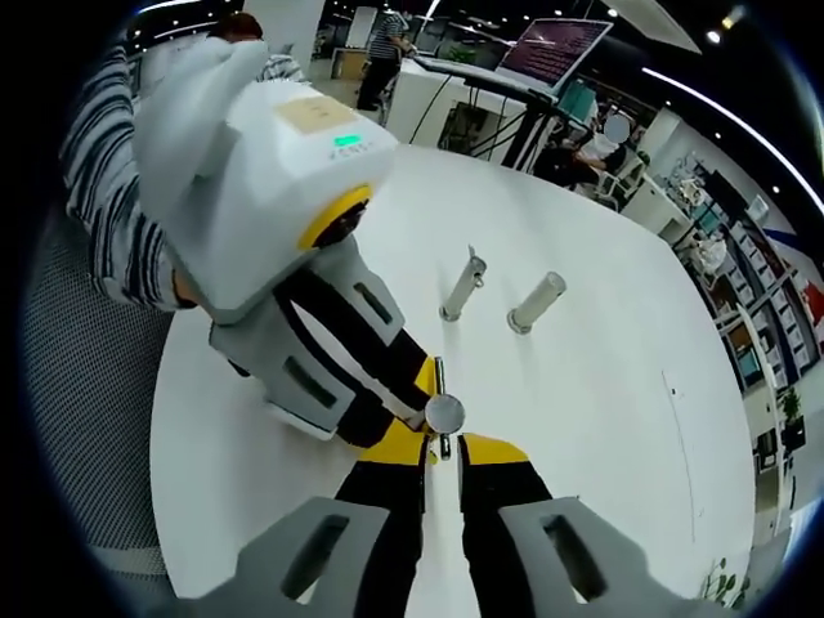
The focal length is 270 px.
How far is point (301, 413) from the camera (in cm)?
9.6
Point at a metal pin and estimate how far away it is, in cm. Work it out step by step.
Position in the image: (444, 413)
Edges: (426, 414), (459, 401)
Size in pixels = sqrt((459 - 426)^2 + (414 - 401)^2) = 35 px
Actual size ≈ 1.7 cm
Distance from the camera = focal length * actual size / size in pixels = 270 * 1.7 / 35 = 13.1 cm
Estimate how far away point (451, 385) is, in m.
0.199
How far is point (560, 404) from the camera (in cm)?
21.3
